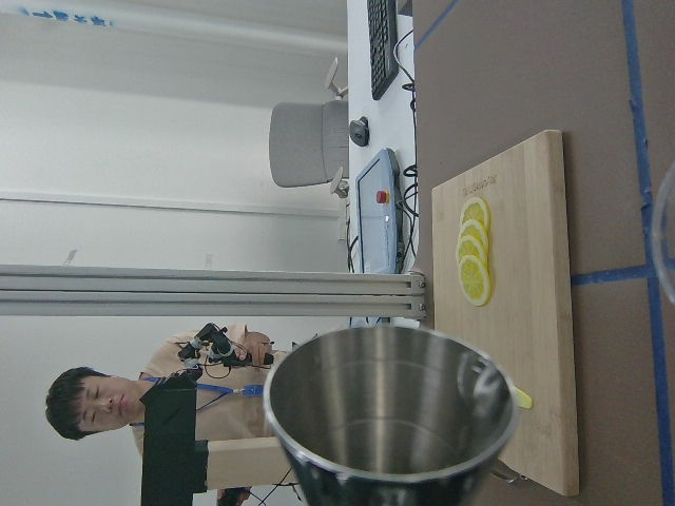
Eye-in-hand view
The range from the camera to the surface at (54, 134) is 247 cm.
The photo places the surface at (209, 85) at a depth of 273 cm.
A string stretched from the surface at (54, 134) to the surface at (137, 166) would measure 42 cm.
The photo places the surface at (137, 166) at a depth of 256 cm.
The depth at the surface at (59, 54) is 254 cm.
